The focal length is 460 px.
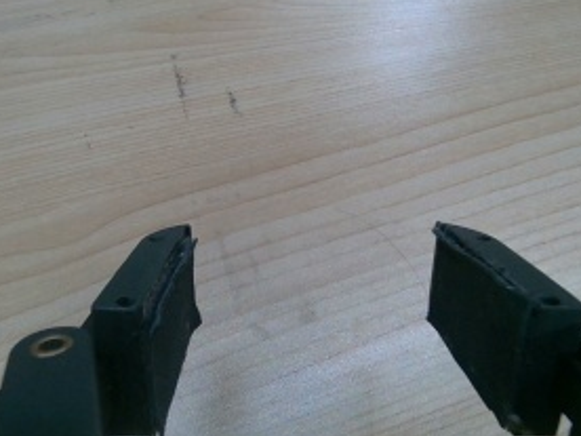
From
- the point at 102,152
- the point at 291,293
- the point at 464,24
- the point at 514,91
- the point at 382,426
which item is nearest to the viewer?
the point at 382,426

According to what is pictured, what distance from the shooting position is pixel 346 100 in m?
0.203

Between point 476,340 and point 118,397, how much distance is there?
6.5cm

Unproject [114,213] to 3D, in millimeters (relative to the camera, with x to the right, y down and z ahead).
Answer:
(-67, -2, 170)

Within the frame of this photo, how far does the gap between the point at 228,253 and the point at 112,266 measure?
41 mm

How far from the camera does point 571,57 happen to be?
220mm

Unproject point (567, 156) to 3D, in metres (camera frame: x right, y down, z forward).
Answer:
(0.110, -0.024, 0.189)

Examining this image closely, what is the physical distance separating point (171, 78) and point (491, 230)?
15.0 cm

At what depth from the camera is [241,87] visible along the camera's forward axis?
8.12 inches

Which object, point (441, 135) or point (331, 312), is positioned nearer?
point (331, 312)

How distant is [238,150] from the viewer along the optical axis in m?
0.187

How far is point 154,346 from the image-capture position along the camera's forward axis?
7.4cm

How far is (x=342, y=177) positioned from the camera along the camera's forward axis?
0.181 m

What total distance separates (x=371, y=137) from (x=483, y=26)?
0.312 feet

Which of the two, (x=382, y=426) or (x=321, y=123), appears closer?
(x=382, y=426)

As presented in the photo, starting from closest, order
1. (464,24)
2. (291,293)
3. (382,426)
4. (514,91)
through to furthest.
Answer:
1. (382,426)
2. (291,293)
3. (514,91)
4. (464,24)

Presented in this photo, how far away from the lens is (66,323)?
0.147 metres

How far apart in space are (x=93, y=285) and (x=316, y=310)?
3.04 inches

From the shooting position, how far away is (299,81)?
0.209 metres

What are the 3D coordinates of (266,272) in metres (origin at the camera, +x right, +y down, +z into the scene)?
(-0.009, 0.019, 0.158)

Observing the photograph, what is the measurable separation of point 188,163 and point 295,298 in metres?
0.071

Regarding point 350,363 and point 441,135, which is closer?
point 350,363

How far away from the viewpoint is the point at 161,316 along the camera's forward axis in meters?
0.077
